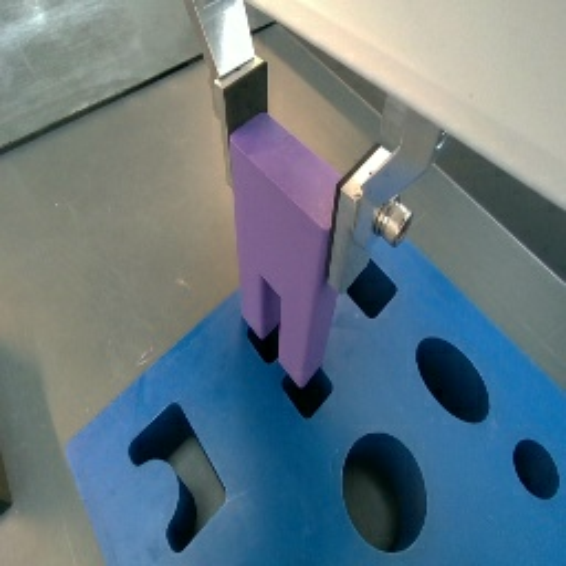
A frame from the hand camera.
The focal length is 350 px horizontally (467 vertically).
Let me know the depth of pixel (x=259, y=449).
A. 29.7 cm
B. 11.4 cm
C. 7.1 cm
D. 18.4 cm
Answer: D
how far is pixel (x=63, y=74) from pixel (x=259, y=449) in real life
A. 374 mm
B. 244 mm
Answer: A
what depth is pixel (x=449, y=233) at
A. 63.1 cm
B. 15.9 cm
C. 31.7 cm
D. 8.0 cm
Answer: C
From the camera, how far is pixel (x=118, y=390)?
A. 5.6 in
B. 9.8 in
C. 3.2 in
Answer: B
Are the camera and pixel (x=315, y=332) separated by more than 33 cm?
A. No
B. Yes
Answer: A
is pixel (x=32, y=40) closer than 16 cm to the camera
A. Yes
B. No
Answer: B
